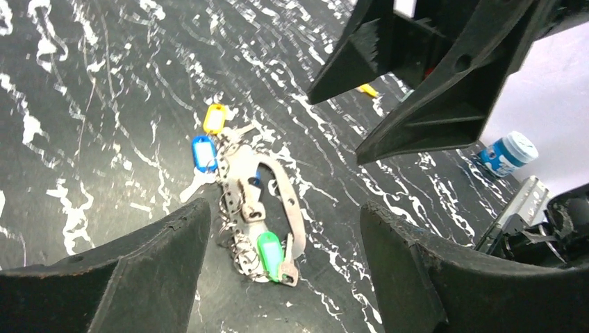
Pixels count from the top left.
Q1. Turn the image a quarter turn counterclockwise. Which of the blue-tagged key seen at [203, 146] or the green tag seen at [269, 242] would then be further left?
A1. the blue-tagged key

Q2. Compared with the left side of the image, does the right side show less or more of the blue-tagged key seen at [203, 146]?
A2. less

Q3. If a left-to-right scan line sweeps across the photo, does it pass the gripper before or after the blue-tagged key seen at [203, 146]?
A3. after

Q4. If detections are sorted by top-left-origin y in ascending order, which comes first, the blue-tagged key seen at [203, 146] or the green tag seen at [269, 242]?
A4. the blue-tagged key

